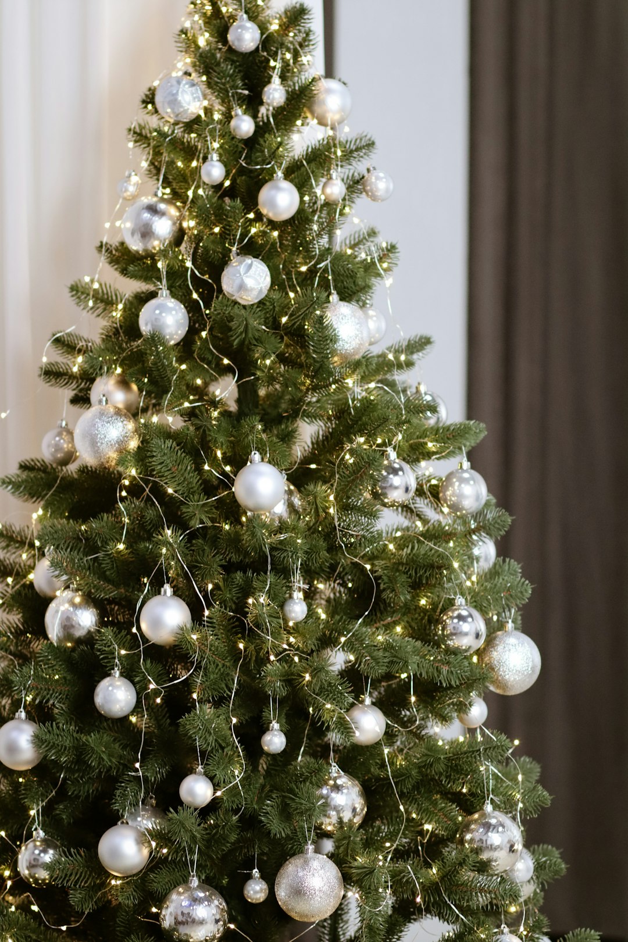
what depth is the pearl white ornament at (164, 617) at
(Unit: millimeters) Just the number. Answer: 1476
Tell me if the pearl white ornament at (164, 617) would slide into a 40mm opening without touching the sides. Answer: no
